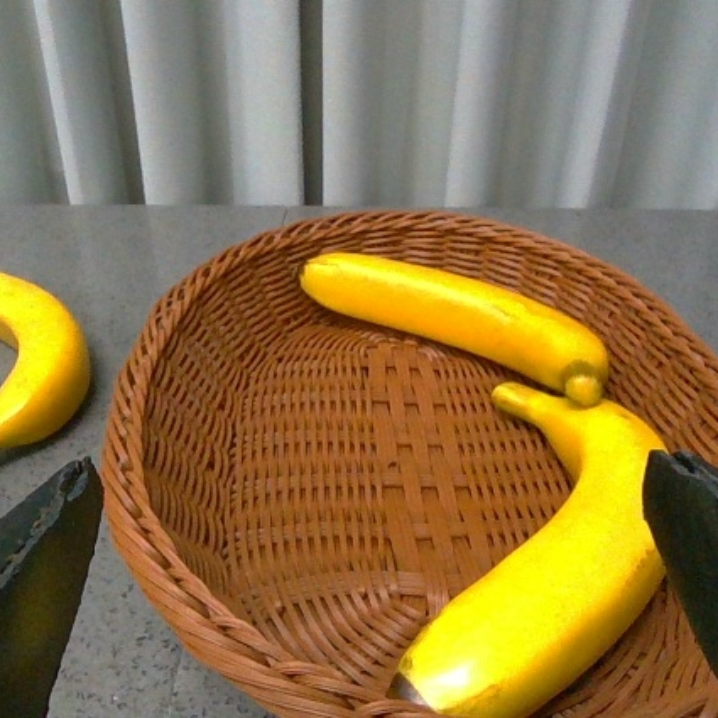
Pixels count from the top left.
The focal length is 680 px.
sideways offset the bright yellow banana @ (39, 396) vs gripper
A) right by 5.5 in
B) left by 5.5 in
B

How far in the gripper's pointing direction does the bright yellow banana @ (39, 396) lie beyond the fingertips?
A) 7.8 in
B) 17.3 in
C) 25.8 in
D) 11.7 in
A

Please estimate the fingertips' distance from the wicker basket @ (315, 468).
A) 5.2 in
B) 8.8 in
B

